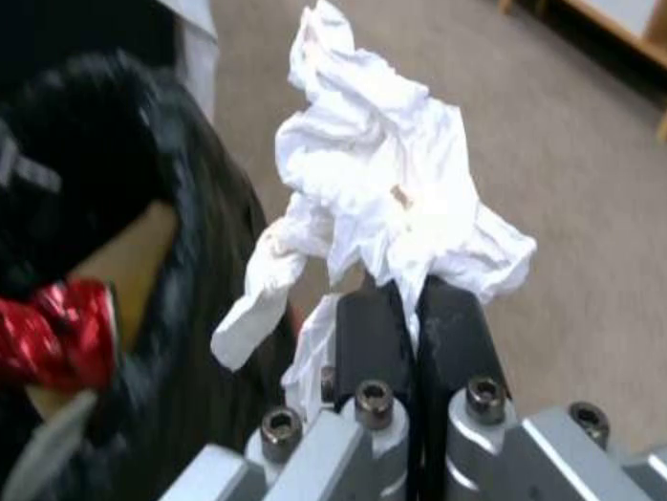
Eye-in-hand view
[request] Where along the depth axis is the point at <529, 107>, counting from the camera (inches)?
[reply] Close to 50.6 inches.
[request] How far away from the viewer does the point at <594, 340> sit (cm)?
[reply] It's roughly 76.8 centimeters from the lens.
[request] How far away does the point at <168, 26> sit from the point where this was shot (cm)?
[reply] Approximately 68.4 centimeters.
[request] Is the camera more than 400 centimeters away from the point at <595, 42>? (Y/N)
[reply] N
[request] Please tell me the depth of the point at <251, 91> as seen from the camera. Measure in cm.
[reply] Roughly 110.1 centimeters from the viewpoint.
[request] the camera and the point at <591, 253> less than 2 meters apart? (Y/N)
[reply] Y
